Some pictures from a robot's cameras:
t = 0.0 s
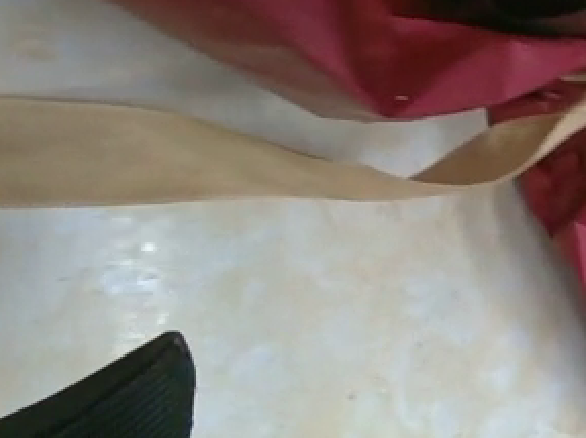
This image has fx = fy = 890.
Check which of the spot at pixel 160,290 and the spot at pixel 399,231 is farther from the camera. spot at pixel 399,231
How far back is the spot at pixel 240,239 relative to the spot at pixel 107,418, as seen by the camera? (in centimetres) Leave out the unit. 14
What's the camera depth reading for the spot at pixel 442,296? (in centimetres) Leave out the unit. 30
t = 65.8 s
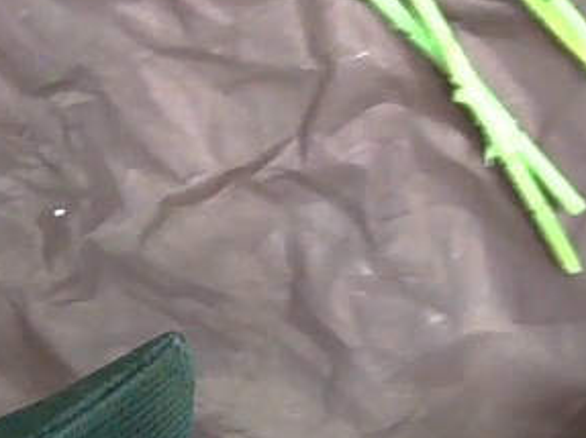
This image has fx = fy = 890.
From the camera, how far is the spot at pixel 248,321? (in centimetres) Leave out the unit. 21
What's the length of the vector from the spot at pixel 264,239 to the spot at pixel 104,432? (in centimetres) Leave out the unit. 10
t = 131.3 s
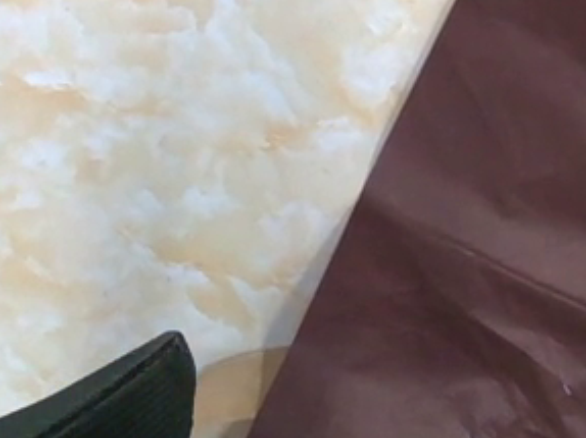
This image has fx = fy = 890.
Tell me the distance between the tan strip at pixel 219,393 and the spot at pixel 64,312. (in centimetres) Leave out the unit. 7
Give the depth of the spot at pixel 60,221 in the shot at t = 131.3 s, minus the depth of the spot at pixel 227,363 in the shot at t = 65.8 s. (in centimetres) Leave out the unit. 15
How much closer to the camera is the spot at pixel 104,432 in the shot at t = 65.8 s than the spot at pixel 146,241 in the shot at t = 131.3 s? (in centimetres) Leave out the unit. 25
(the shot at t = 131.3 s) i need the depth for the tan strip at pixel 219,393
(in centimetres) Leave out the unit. 35
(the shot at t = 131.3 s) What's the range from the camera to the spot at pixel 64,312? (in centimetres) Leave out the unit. 36
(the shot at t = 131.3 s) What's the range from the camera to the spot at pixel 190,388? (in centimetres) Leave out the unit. 15
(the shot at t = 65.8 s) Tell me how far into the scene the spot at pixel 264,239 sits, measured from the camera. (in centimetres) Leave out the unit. 21
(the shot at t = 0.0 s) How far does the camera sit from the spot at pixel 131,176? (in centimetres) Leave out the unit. 24
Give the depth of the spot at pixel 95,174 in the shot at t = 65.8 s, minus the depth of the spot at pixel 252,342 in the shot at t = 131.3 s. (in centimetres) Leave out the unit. -15
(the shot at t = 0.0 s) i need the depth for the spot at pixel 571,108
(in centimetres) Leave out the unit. 24
